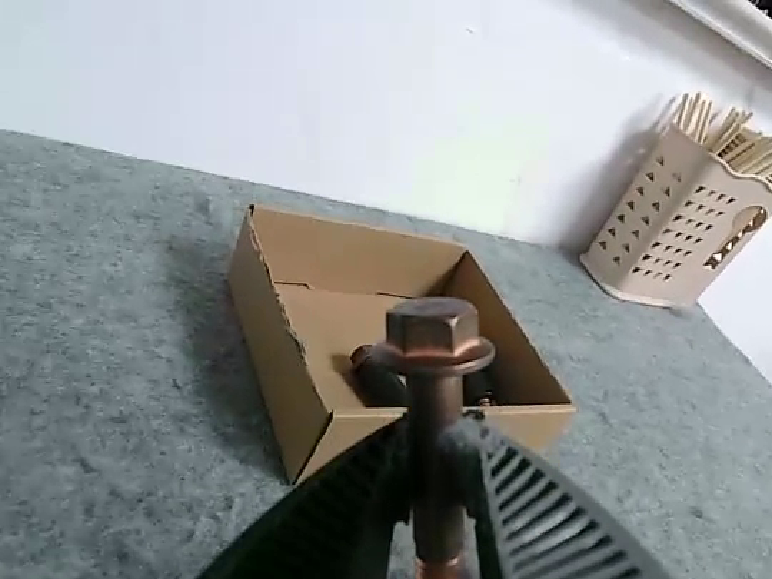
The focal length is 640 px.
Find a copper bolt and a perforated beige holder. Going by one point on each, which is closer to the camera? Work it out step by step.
Copper bolt: pixel (433, 343), depth ≈ 10.5 cm
Perforated beige holder: pixel (688, 213), depth ≈ 57.2 cm
Comparison: 10.5 < 57.2
Answer: copper bolt
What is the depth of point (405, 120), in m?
0.48
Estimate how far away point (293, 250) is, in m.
0.38
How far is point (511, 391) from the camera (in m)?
0.39
